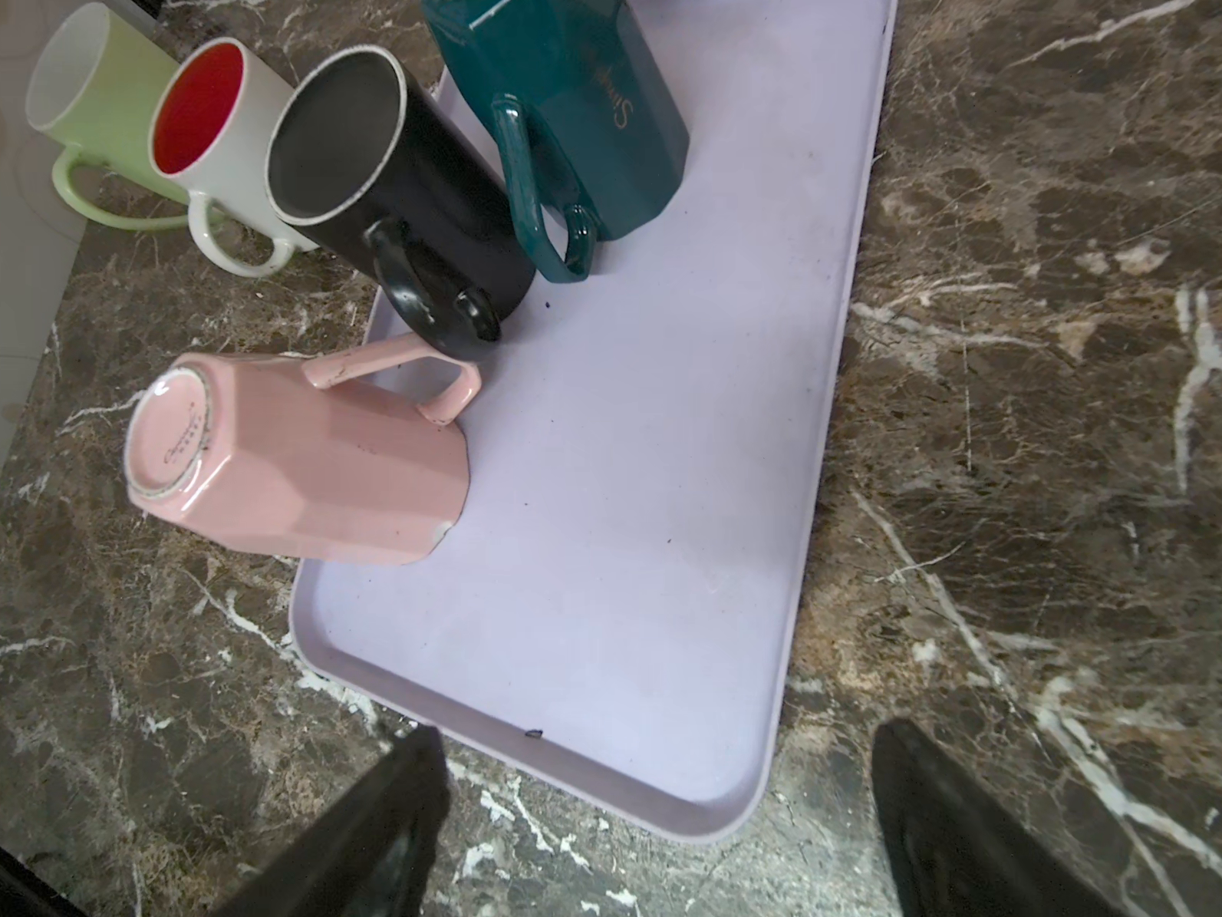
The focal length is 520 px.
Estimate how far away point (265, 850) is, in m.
0.278
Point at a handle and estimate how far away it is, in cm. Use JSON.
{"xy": [558, 270], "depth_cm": 23.9}
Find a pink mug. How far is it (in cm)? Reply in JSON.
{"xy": [277, 455], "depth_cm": 18.8}
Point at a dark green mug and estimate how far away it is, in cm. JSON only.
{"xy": [553, 68], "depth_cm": 19.1}
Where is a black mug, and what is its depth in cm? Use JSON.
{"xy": [380, 180], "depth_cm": 20.0}
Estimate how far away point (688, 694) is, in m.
0.215
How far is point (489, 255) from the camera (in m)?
0.253
